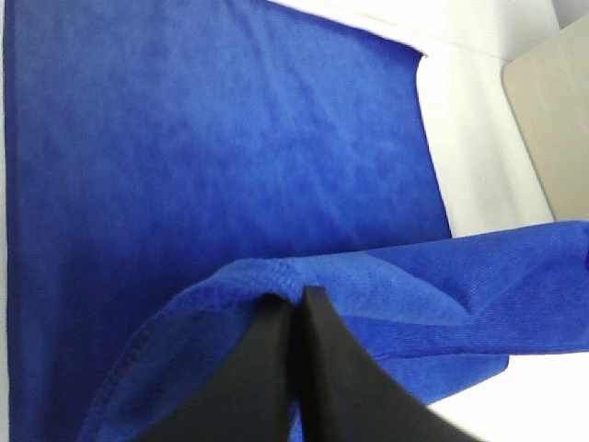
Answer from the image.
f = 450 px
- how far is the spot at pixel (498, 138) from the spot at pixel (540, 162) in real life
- approx. 70 millimeters
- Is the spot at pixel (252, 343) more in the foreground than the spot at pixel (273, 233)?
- yes
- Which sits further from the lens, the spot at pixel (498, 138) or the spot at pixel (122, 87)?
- the spot at pixel (498, 138)
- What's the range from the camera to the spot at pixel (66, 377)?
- approx. 212 millimeters
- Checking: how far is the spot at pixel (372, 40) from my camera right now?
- approx. 412 millimeters
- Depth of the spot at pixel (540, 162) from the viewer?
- approx. 527 millimeters
